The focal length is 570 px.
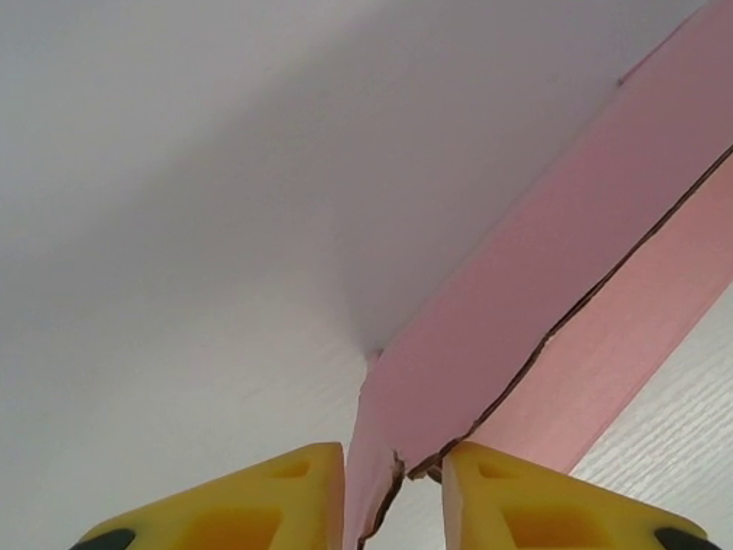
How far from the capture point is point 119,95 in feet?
0.728

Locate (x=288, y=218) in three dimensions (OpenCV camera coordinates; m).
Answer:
(-0.030, -0.022, 0.220)

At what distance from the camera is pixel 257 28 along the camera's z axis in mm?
223

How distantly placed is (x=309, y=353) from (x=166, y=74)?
0.123 m

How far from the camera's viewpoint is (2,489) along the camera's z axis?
218mm

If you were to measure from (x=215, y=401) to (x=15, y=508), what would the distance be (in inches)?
3.39

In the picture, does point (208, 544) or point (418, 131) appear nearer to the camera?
point (208, 544)

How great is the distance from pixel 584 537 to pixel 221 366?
17.1cm

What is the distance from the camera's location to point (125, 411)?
0.717 feet

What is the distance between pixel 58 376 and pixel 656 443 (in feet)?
0.759

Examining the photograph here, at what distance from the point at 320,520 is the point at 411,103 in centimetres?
18.1

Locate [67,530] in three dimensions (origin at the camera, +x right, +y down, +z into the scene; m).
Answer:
(-0.113, 0.097, 0.217)

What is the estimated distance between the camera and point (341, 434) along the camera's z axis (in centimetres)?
21.8

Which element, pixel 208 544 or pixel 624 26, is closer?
pixel 208 544

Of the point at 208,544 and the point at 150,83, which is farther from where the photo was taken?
the point at 150,83

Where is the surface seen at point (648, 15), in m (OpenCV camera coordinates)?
(0.113, -0.104, 0.222)

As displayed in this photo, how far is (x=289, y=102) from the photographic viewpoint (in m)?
0.222

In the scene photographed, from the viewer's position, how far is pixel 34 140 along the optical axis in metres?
0.222

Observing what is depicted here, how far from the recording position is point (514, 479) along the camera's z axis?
0.251ft

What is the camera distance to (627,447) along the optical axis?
21.8 cm

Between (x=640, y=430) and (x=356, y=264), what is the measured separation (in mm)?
127
